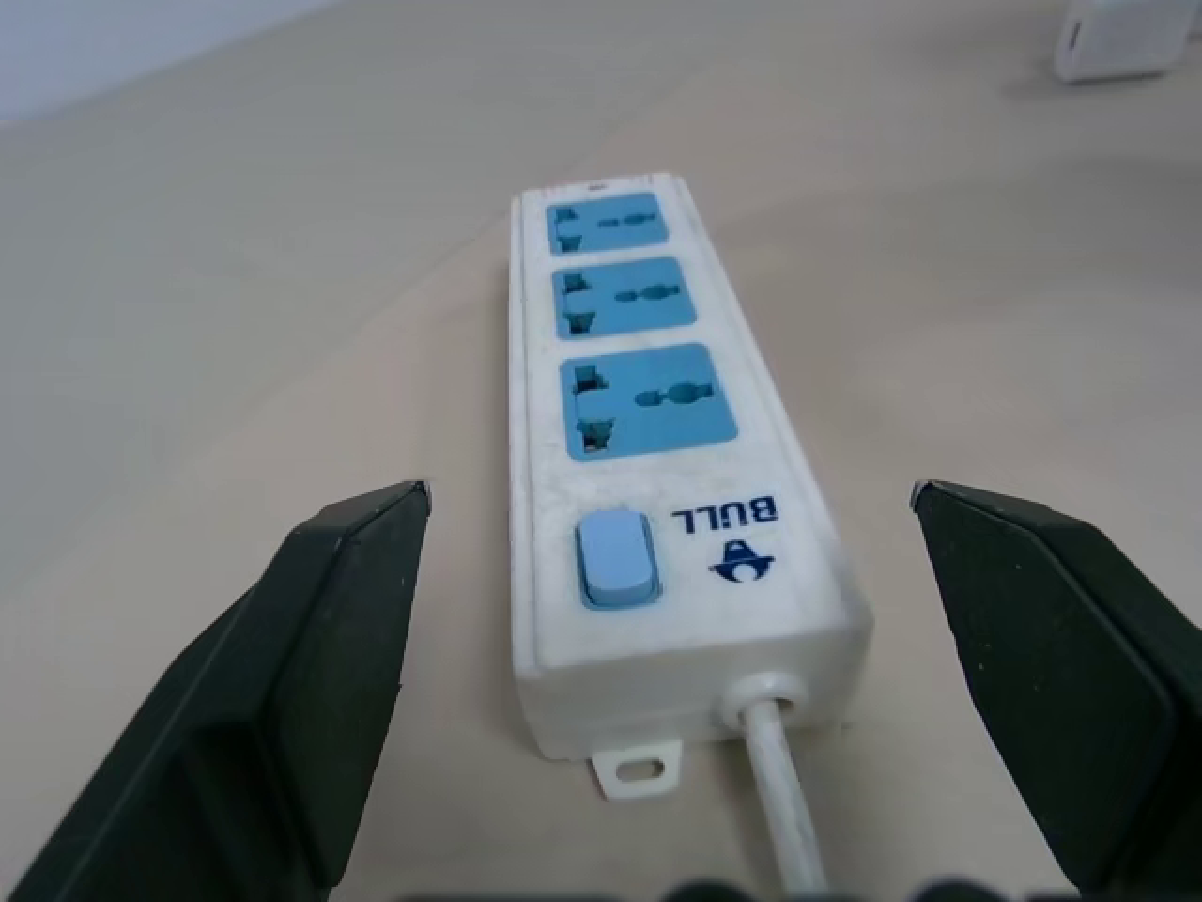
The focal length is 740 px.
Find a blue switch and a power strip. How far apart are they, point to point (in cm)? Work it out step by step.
Blue switch: pixel (620, 577), depth ≈ 12.5 cm
Power strip: pixel (686, 596), depth ≈ 12.5 cm
Gap across the image ≈ 1.1 cm
Depth gap = 12.5 - 12.5 = 0.0 cm
Distance = sqrt(gap across the image^2 + depth gap^2) = sqrt(1.1^2 + 0.0^2) = 1.1 cm
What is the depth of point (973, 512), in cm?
8.9
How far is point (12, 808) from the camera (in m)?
0.148
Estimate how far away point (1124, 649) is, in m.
0.064
